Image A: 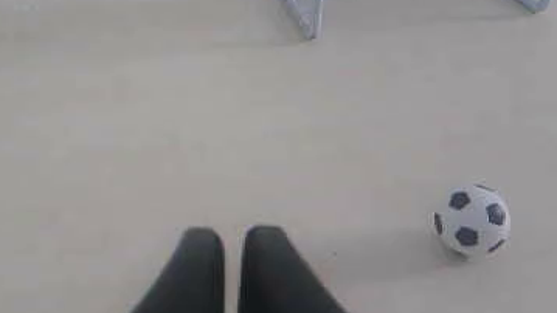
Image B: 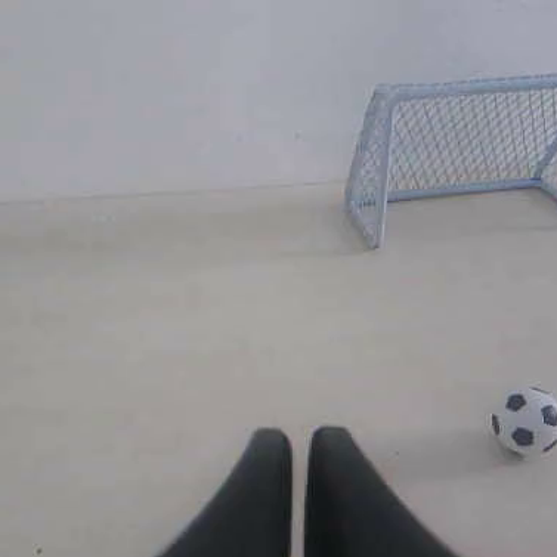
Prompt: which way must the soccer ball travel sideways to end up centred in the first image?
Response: left

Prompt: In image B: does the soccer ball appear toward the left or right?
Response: right

